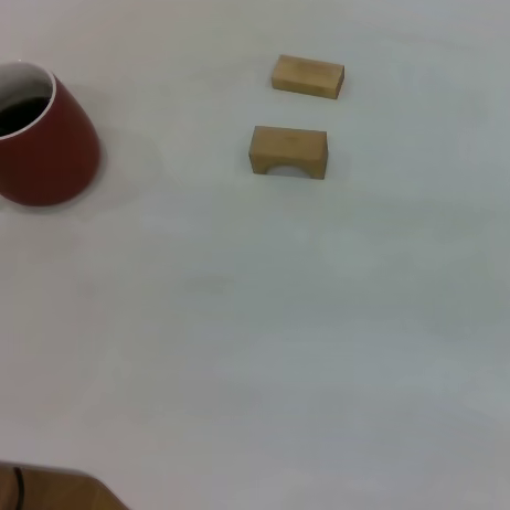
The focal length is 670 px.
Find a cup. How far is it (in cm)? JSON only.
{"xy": [43, 134], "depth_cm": 50.8}
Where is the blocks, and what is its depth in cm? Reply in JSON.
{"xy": [288, 150], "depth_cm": 56.2}
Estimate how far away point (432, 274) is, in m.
0.548
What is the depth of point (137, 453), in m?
0.480
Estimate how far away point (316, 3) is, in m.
0.696
